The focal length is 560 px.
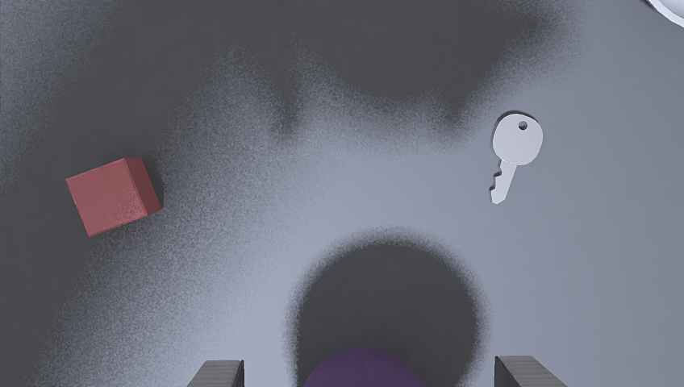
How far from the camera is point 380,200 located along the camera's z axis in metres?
0.242

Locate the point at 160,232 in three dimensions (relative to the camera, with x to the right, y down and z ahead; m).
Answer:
(-0.077, 0.017, 0.237)

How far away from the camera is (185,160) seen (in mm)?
235

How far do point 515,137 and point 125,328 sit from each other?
18.7 centimetres

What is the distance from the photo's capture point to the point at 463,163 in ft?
0.800

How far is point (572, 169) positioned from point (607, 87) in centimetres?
3.9

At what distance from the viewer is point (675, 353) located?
258 mm

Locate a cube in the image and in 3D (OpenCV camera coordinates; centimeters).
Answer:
[113, 194], at (-8.7, 0.0, 21.1)

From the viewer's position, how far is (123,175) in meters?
0.211

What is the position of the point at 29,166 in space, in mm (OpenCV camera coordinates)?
(-130, -11, 231)

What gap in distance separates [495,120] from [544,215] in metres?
0.048

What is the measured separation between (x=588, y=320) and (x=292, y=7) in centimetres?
19.1

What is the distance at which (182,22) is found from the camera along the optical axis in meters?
0.231

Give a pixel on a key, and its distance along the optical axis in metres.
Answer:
(512, 150), 0.241 metres

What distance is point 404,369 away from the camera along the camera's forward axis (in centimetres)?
21.8

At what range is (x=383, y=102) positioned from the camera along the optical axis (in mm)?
239
